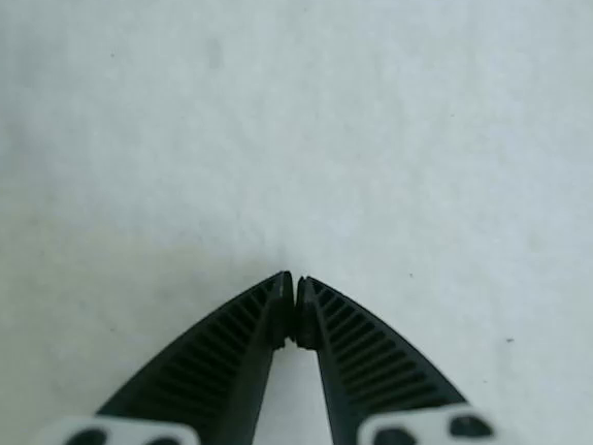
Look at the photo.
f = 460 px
Query: How far does point (x=31, y=410) lie from the point of view of this shot?
[a] 0.290 metres
[b] 0.633 metres
[c] 0.133 metres
[d] 0.061 metres
Result: [c]
Query: How far does point (x=451, y=108) lie from the point of view of this shot?
[a] 0.090 metres
[b] 0.145 metres
Result: [b]
Query: How far does point (x=29, y=244) lie from the point of view of this shot?
[a] 0.133 metres
[b] 0.253 metres
Result: [a]
